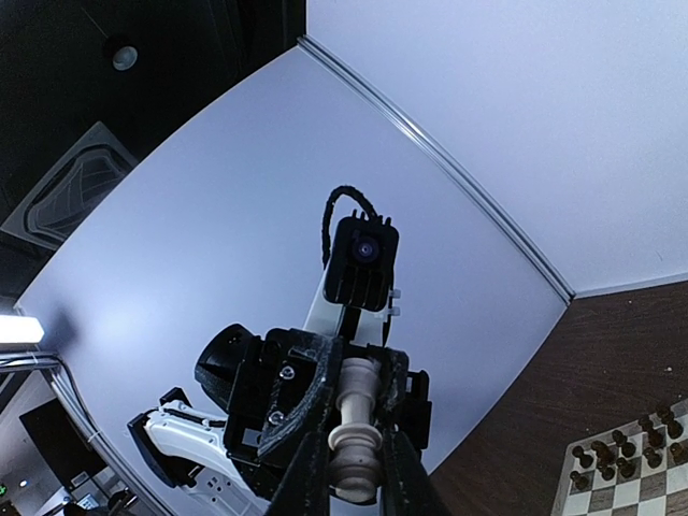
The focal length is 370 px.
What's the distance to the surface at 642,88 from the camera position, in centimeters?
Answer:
Roughly 33cm.
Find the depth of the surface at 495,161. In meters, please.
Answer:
It's 0.70m away.
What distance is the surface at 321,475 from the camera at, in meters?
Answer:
The depth is 0.07m.
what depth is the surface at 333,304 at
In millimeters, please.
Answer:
I'd estimate 208mm.
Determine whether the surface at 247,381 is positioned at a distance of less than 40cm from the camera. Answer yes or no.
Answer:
yes
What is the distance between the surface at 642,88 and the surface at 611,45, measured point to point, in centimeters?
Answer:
My estimate is 7cm.
